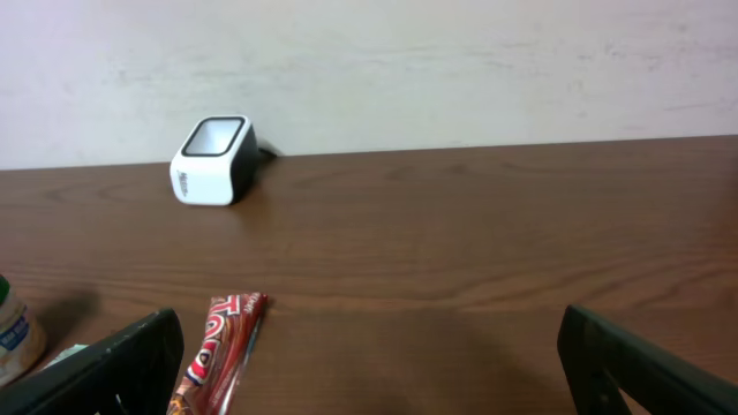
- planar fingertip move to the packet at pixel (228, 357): Left 10 cm; down 15 cm.
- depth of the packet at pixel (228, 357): 28 cm.
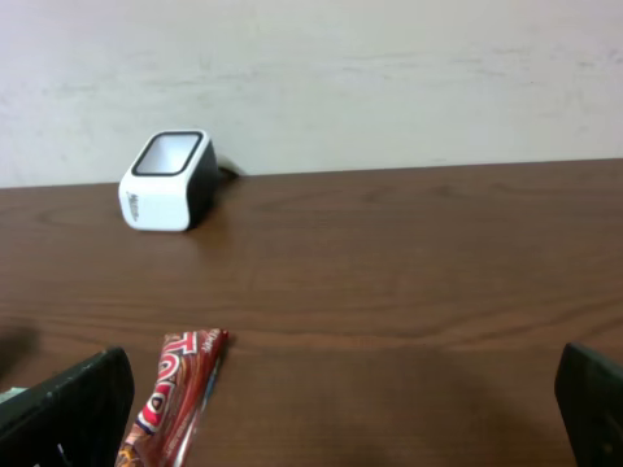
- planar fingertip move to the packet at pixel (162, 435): Left 11 cm; down 15 cm.
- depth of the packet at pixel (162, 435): 26 cm.
